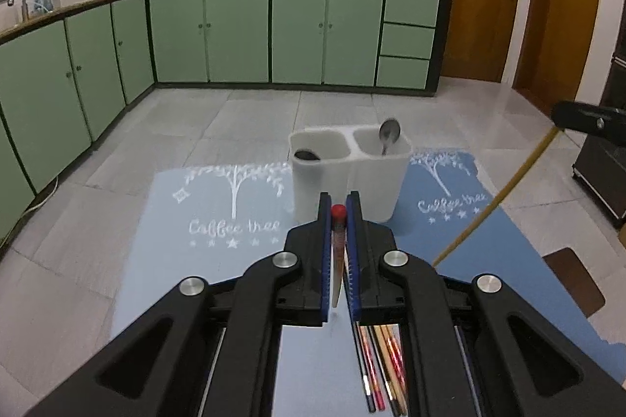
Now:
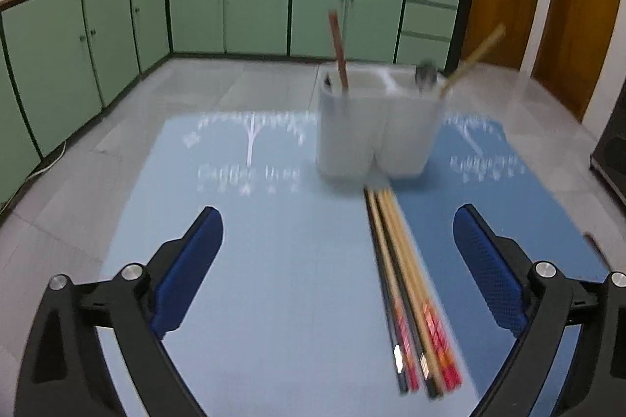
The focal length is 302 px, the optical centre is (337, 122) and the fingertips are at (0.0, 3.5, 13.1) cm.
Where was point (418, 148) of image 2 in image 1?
[384, 200]
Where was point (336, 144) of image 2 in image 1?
[309, 202]
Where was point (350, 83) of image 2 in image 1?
[316, 151]
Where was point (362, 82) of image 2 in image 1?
[329, 145]
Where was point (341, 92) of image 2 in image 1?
[308, 160]
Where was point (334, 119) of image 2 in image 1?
[304, 182]
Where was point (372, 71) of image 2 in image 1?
[338, 132]
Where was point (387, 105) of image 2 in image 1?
[352, 167]
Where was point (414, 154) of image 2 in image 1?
[380, 205]
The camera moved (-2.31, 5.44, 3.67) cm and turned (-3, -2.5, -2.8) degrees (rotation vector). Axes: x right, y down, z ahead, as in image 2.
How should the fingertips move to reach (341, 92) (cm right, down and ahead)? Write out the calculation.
In image 1: (308, 160)
Lens distortion: small
Without the rotation = (308, 160) rotated by (3, 2.5, 2.8) degrees = (320, 143)
Parallax in y = 143 − 92 = 51 px
Pixels from centre = 143 − 122 = 21 px
Depth = (focal length × move down − pixels from centre × move ahead) / parallax = (302 × 5.44 − 21 × 3.67) / 51 = (1642.88 − 77.07) / 51 = 1565.81 / 51 = 30.7 cm
Right of the camera = (x − centre x) × depth / focal length = (341 − 337) × 30.7 / 302 = 0.4 cm
Down from the camera = (y − centre y) × depth / focal length = (92 − 122) × 30.7 / 302 = -3.0 cm
From the fingertips = (right, down, depth) − fingertips = (0.4, -3.0, 30.7) − (0.0, 3.5, 13.1) = (0.4, -6.5, 17.6) cm
Between the fingers? no
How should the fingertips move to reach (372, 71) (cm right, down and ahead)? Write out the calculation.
In image 1: (338, 132)
Lens distortion: small
Without the rotation = (338, 132) rotated by (3, 2.5, 2.8) degrees = (351, 117)
Parallax in y = 117 − 71 = 46 px
Pixels from centre = 117 − 122 = -5 px
Depth = (focal length × move down − pixels from centre × move ahead) / parallax = (302 × 5.44 − (-5) × 3.67) / 46 = (1642.88 − (-18.35)) / 46 = 1661.23 / 46 = 36.1 cm
Right of the camera = (x − centre x) × depth / focal length = (372 − 337) × 36.1 / 302 = 4.2 cm
Down from the camera = (y − centre y) × depth / focal length = (71 − 122) × 36.1 / 302 = -6.1 cm
From the fingertips = (right, down, depth) − fingertips = (4.2, -6.1, 36.1) − (0.0, 3.5, 13.1) = (4.2, -9.6, 23.0) cm
Between the fingers? no
